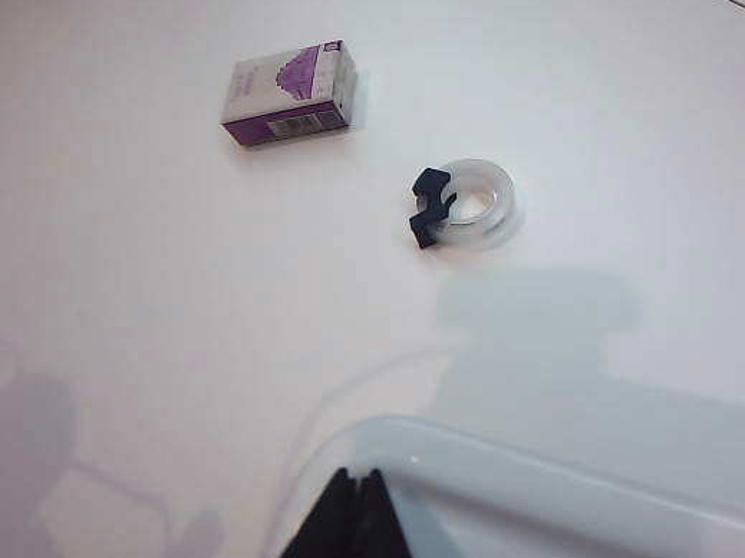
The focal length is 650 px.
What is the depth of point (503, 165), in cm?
34.6
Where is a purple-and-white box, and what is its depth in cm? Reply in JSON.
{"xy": [296, 92], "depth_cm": 39.0}
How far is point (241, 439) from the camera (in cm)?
30.2
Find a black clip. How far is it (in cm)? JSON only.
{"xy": [431, 182], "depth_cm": 33.2}
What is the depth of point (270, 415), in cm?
30.4
